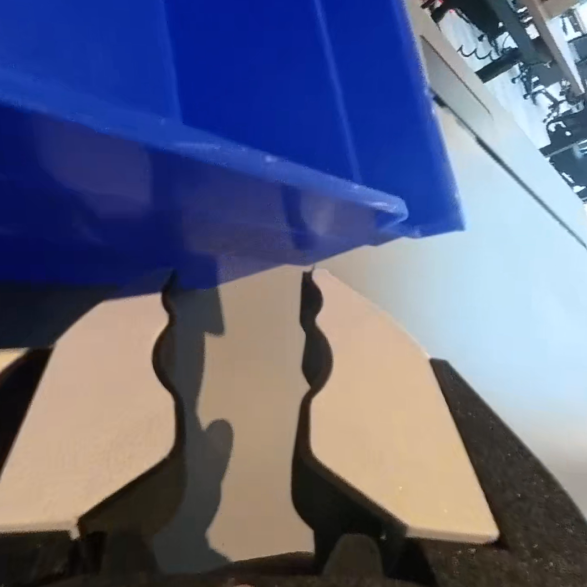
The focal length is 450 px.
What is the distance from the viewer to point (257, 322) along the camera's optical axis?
0.211 meters

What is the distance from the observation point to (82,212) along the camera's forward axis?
8.9cm

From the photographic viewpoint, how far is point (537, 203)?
91.6 centimetres

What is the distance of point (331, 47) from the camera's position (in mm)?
171

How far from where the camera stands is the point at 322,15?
0.172m

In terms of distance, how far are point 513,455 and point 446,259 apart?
1.310 ft

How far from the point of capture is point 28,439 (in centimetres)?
6.7

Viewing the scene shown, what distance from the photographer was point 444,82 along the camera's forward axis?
2.186ft

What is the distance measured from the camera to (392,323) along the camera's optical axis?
0.104 metres

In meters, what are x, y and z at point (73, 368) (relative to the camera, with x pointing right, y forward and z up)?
(-0.043, 0.081, -0.014)

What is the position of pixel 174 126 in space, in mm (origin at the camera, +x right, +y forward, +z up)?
(-21, 75, 29)

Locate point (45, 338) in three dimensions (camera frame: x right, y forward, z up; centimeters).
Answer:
(-8.1, 13.5, -1.5)

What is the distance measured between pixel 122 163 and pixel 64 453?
48mm

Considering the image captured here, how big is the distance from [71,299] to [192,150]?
0.311ft

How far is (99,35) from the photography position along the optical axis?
0.183 metres
